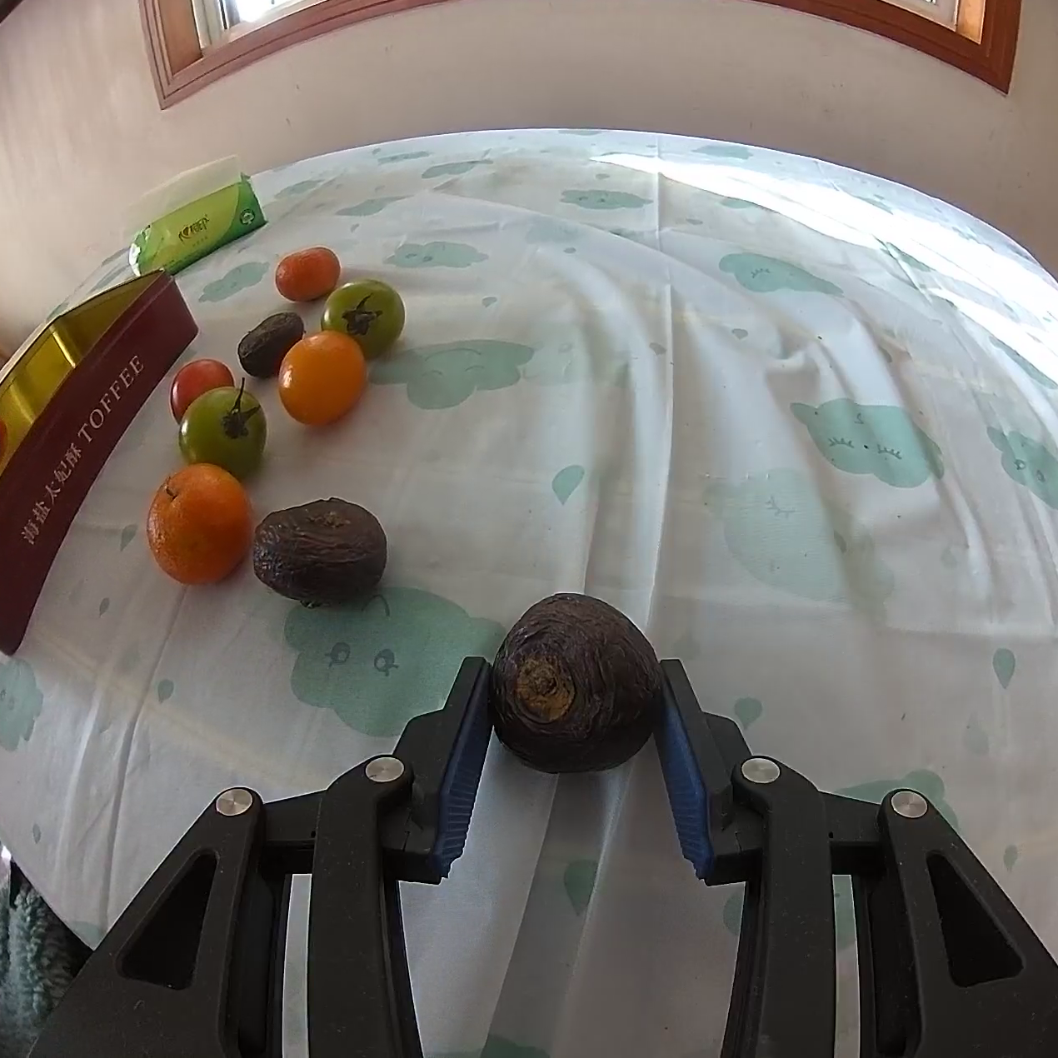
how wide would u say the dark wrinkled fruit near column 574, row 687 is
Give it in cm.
Roughly 3.8 cm.

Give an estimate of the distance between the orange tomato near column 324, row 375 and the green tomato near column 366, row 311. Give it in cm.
Roughly 3.8 cm.

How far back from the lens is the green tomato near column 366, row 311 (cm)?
Roughly 18.4 cm.

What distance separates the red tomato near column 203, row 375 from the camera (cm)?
Roughly 17.4 cm.

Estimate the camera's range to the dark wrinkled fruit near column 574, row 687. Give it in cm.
Roughly 10.2 cm.

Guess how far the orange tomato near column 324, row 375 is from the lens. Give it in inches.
Roughly 6.6 in.

